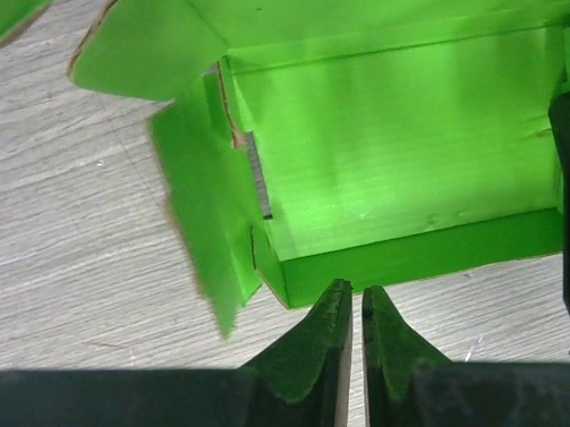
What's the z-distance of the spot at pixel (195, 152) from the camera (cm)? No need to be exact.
I'd say 15 cm.
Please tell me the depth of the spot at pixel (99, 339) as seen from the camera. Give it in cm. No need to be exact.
About 21 cm.
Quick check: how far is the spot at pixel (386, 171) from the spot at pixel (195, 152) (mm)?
Just about 74 mm.
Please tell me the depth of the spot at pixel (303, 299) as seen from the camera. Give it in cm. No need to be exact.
Looks like 19 cm.
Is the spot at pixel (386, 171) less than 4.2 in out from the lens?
No.
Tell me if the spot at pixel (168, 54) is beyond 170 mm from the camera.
No.
